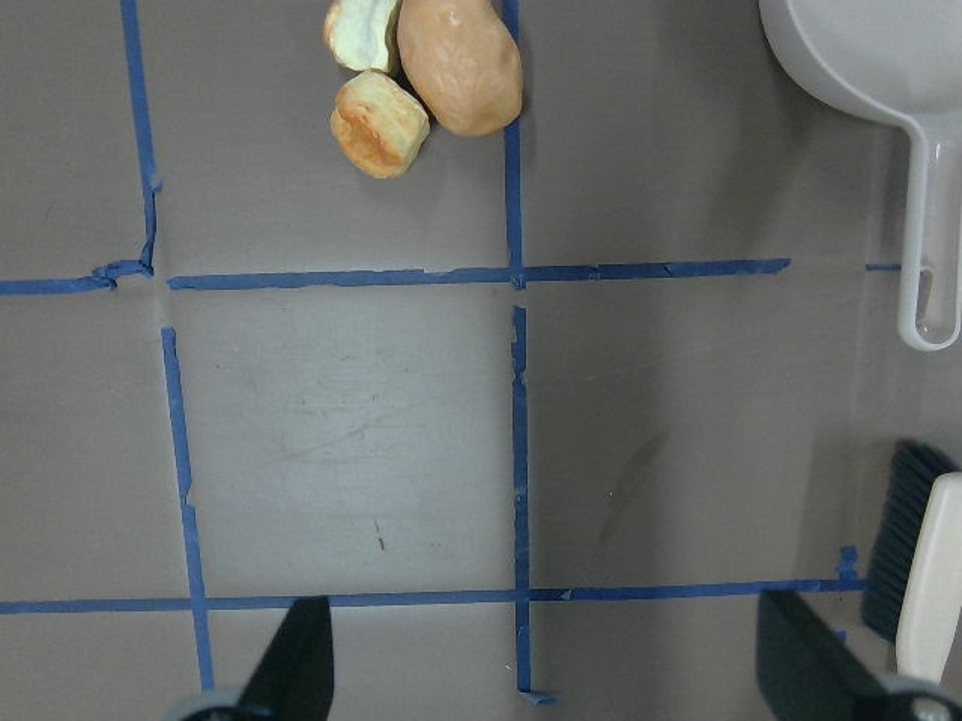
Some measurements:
Q1. open gripper how much for the golden-brown bread roll at (x=379, y=120) in cm?
A1. For the golden-brown bread roll at (x=379, y=120), the width is 5.7 cm.

Q2. depth of the dustpan handle at (x=934, y=206)
(in cm)
A2. The dustpan handle at (x=934, y=206) lies at roughly 39.8 cm from the camera.

Q3. Tell me how far into the scene the golden-brown bread roll at (x=379, y=120) sits, measured from the camera. (in cm)
A3. The estimated depth of the golden-brown bread roll at (x=379, y=120) from the camera is 40.4 cm.

